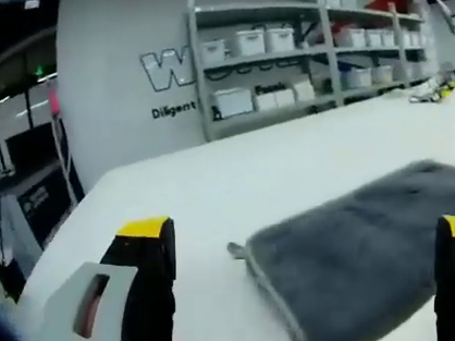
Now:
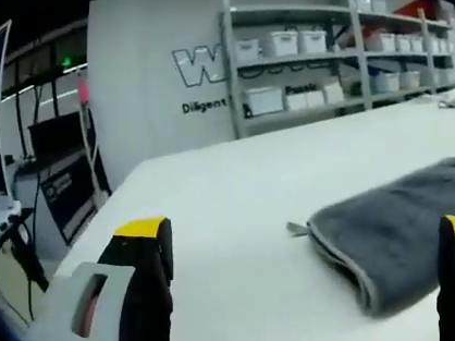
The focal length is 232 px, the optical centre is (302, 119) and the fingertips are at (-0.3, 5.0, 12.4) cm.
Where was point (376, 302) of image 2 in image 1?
out of view
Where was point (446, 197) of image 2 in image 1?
[413, 213]
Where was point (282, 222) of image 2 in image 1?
[225, 242]
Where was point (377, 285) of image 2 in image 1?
[308, 331]
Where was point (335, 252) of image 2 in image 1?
[268, 287]
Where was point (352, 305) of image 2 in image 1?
out of view
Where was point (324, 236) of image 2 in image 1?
[259, 266]
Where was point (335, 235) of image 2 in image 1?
[271, 265]
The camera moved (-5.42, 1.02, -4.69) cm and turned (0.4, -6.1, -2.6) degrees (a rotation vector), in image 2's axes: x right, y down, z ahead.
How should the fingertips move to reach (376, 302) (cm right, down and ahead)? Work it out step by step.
Same point in image 1: out of view, so can't triangulate
Estimated depth ≈ 14.2 cm
Right of the camera ≈ 6.2 cm
Down from the camera ≈ 15.3 cm
From the fingertips = (right, down, depth) - fingertips = (6.2, 15.3, 14.2) - (-0.3, 5.0, 12.4) = (6.5, 10.3, 1.8) cm
If I closed now, would that point be between the fingertips? no
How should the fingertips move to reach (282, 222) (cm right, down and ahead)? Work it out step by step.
Same point in image 1: (225, 242)
Lens distortion: too large to triangulate
Estimated depth ≈ 34.1 cm
Right of the camera ≈ -3.2 cm
Down from the camera ≈ 16.4 cm
From the fingertips = (right, down, depth) - fingertips = (-3.2, 16.4, 34.1) - (-0.3, 5.0, 12.4) = (-2.9, 11.4, 21.7) cm
If I closed now, would that point be between the fingertips? no
